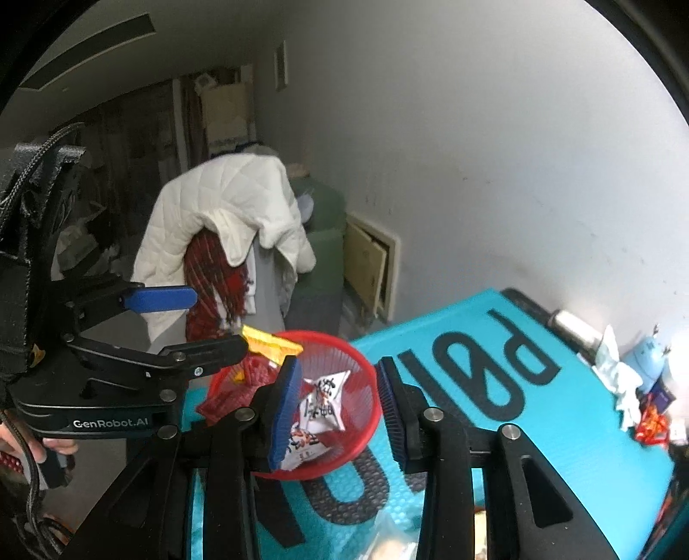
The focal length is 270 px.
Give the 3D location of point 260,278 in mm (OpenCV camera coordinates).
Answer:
(-209, -42, 684)

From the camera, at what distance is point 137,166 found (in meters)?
2.308

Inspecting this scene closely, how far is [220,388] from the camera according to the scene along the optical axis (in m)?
0.253

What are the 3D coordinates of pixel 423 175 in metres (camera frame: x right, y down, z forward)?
(0.242, -0.340, 0.679)

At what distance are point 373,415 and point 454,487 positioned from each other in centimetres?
18.8

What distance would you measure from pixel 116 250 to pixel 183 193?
2729mm

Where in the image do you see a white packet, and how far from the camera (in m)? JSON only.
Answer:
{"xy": [323, 400], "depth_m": 0.264}

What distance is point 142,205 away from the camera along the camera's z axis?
102.27 inches

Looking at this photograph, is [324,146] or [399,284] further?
[324,146]

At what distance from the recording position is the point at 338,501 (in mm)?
199

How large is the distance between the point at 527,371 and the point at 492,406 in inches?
3.68

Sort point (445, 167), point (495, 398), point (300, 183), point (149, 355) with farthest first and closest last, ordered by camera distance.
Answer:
point (300, 183), point (445, 167), point (495, 398), point (149, 355)

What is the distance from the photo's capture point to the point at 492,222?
1.707ft

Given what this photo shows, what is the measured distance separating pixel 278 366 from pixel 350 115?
3.341 ft

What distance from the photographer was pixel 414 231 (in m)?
0.793

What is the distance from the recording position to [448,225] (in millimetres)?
656

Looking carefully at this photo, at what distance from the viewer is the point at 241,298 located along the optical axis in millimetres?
686

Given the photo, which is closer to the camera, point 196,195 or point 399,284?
point 196,195
